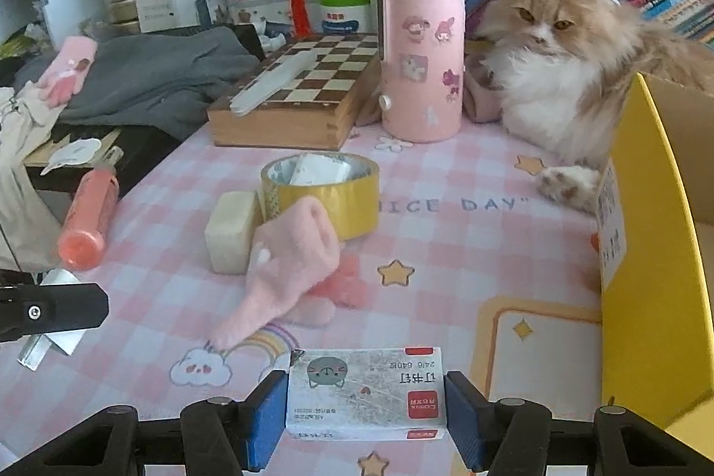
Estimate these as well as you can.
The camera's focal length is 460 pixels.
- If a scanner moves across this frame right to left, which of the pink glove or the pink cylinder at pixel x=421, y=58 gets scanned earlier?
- The pink cylinder.
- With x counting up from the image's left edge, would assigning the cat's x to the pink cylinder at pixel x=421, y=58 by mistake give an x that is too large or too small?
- Too large.
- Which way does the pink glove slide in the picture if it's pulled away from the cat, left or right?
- Left.
